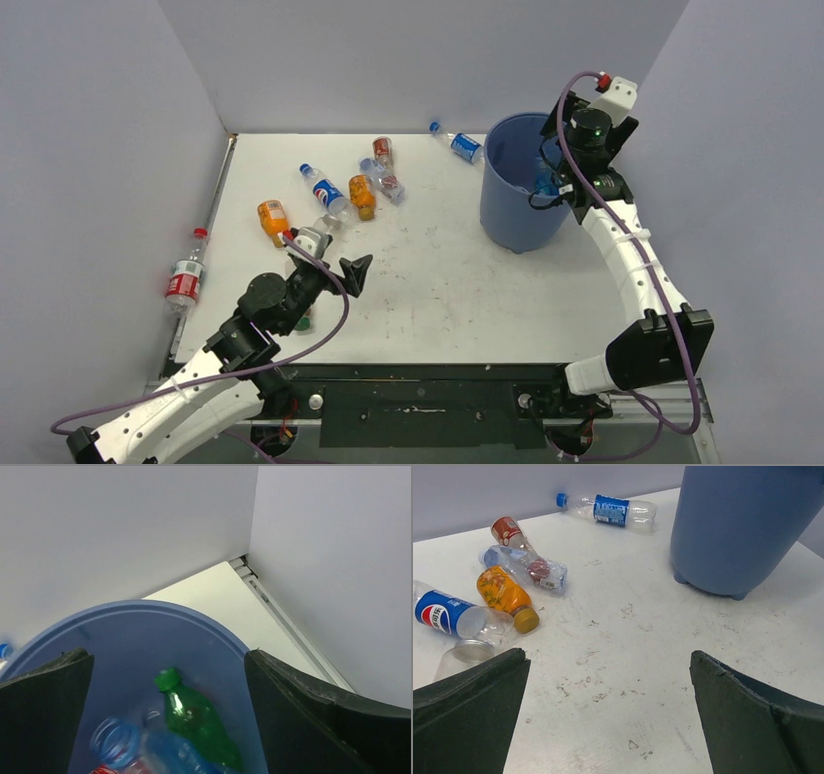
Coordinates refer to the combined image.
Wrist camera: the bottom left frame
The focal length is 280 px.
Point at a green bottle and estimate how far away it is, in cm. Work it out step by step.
Position in the image: (195, 722)
Edges: (185, 737), (213, 708)
Size in pixels = sqrt((213 - 185)**2 + (737 - 708)**2) = 40 px
Actual size ~ 4.4 cm
Distance from the camera = focal length * actual size / size in pixels = 280 * 4.4 / 40 = 30.8 cm
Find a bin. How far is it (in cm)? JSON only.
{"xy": [121, 639], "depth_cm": 28.8}
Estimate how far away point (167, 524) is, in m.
0.497
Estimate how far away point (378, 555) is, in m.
0.335
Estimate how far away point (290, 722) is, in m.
0.093
